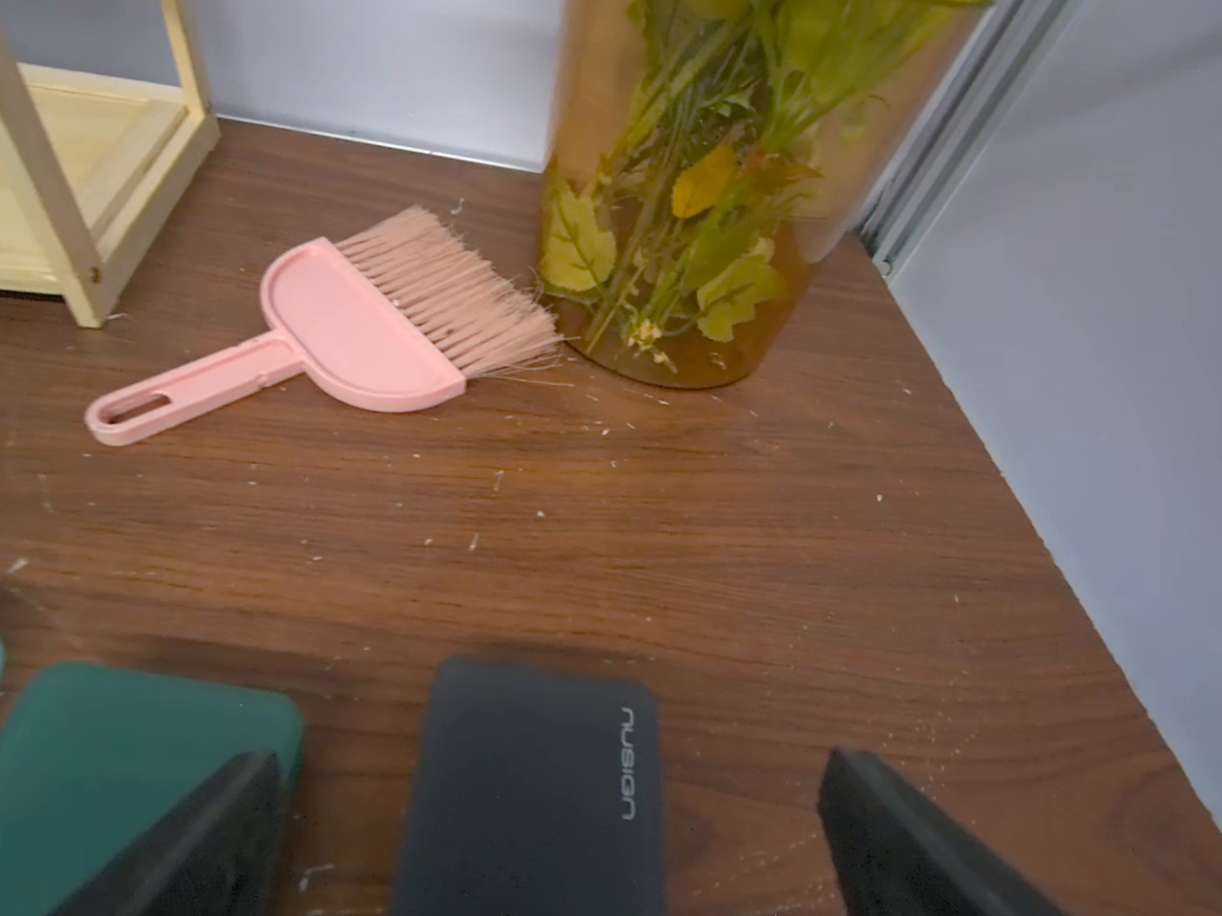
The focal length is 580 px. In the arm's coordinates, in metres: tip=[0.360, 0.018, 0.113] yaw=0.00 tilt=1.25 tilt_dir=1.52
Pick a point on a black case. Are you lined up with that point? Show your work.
Black case: at (534, 816)
Spot straight below the gripper: (489, 887)
Offset right in the picture ≈ 0.011 m
Offset up in the picture ≈ 0.016 m
Picture right, in the arm's axes = (cos(yaw), sin(yaw)) = (cos(0.00), sin(0.00)) = (1.000, 0.000)
Picture up, in the arm's axes = (-sin(yaw), cos(yaw)) = (0.000, 1.000)
Move = offset right · picture right + offset up · picture up = 0.011 · (1.000, 0.000) + 0.016 · (0.000, 1.000) = (0.011, 0.016) m
New position = tip + move = (0.360, 0.018) + (0.011, 0.016) = (0.371, 0.034) m
Length of the move = √(0.011² + 0.016²) = 0.019 m
Lined up (within 0.02 m)? 0.019 < 0.02, so yes
